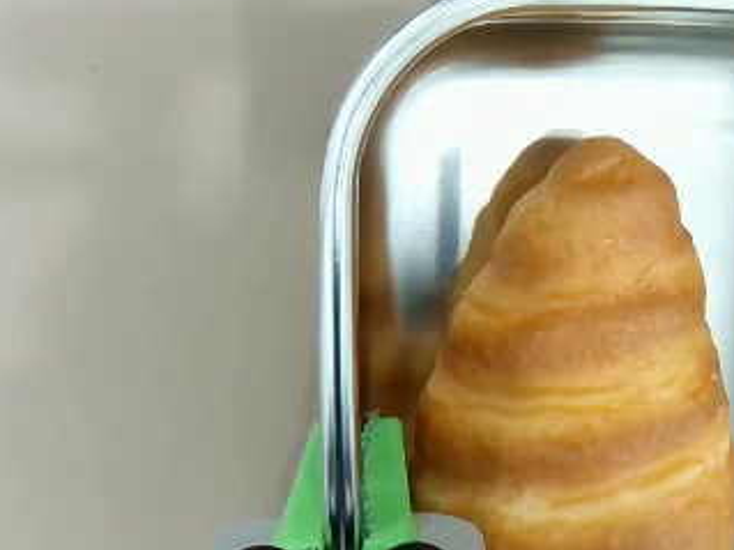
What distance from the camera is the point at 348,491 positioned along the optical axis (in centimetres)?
13.3

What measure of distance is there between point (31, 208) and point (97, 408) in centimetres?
5.7

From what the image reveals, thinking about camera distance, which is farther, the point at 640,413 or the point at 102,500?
the point at 102,500

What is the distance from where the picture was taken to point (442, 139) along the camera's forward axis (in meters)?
0.197

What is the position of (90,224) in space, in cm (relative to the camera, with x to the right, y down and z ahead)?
(-7.2, -1.3, 21.0)

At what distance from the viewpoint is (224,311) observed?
215mm

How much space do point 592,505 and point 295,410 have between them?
0.095m

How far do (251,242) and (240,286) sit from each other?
0.039ft

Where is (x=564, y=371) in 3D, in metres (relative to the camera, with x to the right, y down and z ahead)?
(0.036, 0.018, 0.149)

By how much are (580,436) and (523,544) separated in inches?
0.89

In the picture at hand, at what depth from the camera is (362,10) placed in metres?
0.202

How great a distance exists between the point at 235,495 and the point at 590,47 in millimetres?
150

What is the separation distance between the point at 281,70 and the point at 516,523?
0.402ft

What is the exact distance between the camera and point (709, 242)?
0.662 feet

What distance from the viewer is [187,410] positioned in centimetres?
21.9

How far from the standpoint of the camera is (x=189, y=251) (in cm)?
21.2

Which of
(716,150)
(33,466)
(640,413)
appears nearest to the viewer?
(640,413)

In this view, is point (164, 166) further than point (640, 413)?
Yes

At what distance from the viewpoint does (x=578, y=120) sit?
0.195 metres

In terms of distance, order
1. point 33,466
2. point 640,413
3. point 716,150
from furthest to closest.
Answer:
point 33,466
point 716,150
point 640,413

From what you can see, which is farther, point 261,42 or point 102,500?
point 102,500

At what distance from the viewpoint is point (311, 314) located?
0.215 metres

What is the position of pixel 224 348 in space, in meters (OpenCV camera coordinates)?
(-0.037, 0.019, 0.216)
